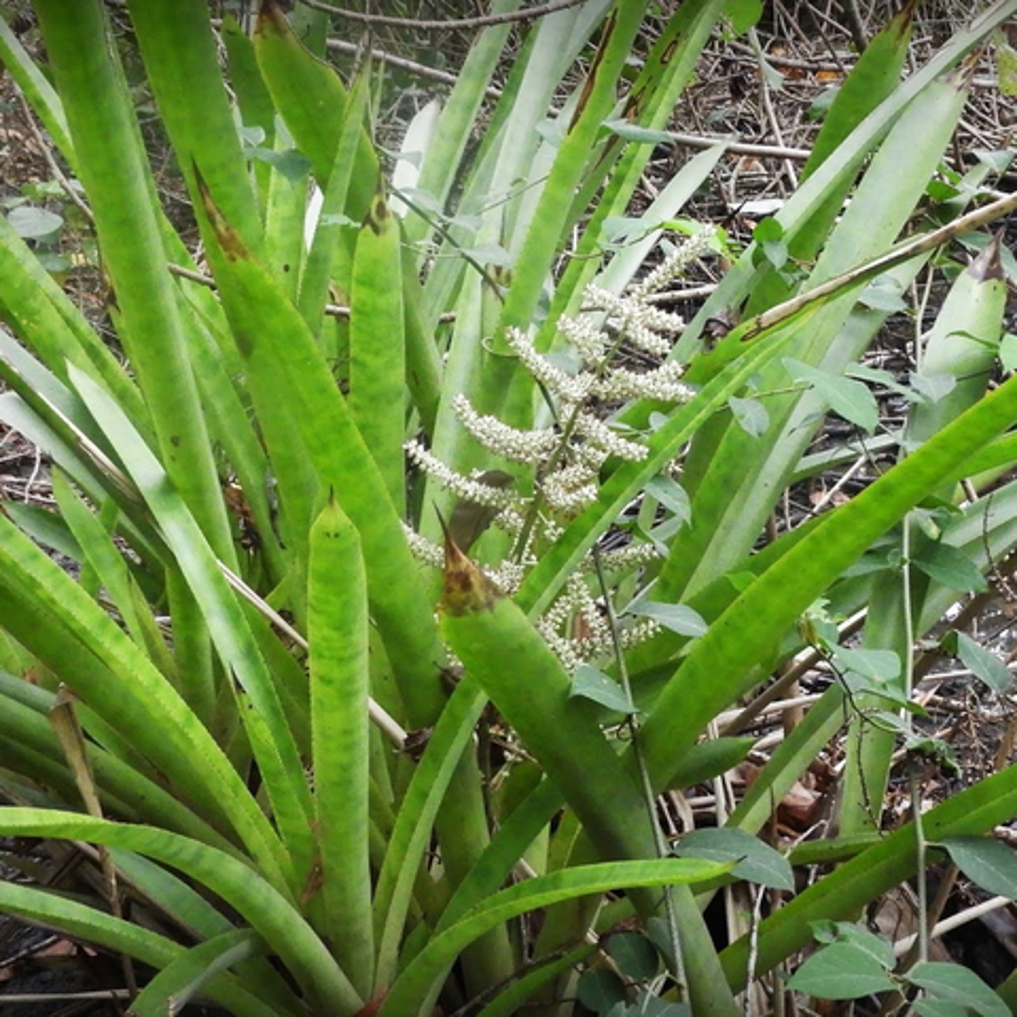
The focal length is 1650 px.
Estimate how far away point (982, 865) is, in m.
1.143
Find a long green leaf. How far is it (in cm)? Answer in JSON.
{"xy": [219, 628], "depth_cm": 115.6}
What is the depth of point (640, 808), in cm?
115.7
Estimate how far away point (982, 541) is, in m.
1.422
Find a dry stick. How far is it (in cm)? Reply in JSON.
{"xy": [225, 571], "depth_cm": 121.3}
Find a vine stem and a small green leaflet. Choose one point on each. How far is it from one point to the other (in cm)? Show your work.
Vine stem: at (645, 774), depth ≈ 114.1 cm
Small green leaflet: at (742, 852), depth ≈ 113.4 cm
Offset in the image plane ≈ 8.5 cm
Depth offset = 114.1 - 113.4 = 0.7 cm
Distance = sqrt(offset in the image plane^2 + depth offset^2) = sqrt(8.5^2 + 0.7^2) = 8.5 cm
